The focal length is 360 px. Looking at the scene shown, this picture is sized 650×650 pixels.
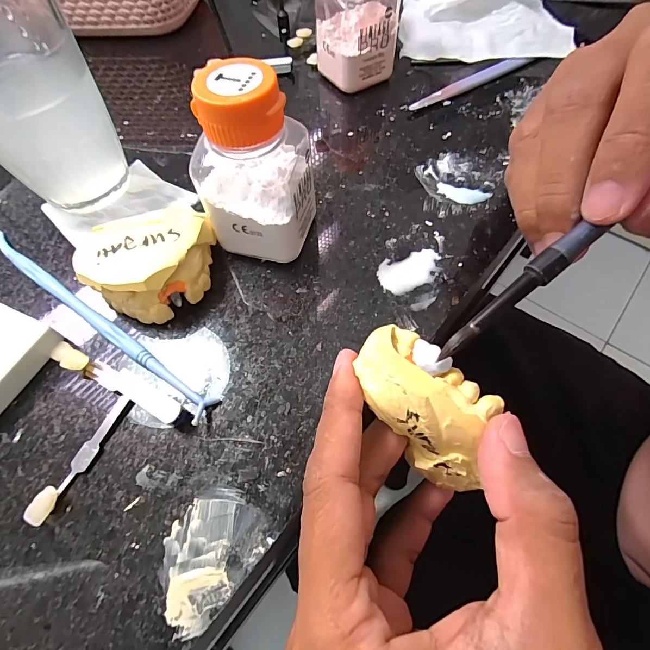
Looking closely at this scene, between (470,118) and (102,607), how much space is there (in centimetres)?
28.9

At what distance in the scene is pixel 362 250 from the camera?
0.176 m

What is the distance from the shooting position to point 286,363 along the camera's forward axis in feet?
0.487

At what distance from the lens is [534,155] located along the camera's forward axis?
12.8 cm

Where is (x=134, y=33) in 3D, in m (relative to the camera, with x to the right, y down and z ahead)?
(-0.149, -0.229, 0.284)

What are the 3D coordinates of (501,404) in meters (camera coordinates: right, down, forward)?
(0.057, 0.026, 0.117)

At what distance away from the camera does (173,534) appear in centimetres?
11.9

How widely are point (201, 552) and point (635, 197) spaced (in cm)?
16.8

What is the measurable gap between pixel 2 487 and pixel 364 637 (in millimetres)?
132

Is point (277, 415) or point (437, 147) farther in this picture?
point (437, 147)

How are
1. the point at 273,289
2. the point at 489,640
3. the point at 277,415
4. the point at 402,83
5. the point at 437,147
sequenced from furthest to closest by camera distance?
the point at 402,83 → the point at 437,147 → the point at 273,289 → the point at 277,415 → the point at 489,640

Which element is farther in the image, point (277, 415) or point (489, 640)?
point (277, 415)

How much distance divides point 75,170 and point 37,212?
43 mm

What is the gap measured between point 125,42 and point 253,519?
36.3 cm

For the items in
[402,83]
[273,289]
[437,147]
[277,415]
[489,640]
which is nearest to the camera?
[489,640]

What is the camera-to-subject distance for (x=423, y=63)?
0.254 meters

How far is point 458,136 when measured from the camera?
8.47 inches

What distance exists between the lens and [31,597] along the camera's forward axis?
0.369 ft

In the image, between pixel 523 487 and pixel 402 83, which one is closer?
pixel 523 487

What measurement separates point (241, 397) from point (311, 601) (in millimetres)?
72

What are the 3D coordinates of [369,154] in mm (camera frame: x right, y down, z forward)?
(26, -99, 211)

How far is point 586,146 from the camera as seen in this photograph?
0.110 m

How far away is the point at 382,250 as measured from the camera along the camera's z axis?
17.5cm
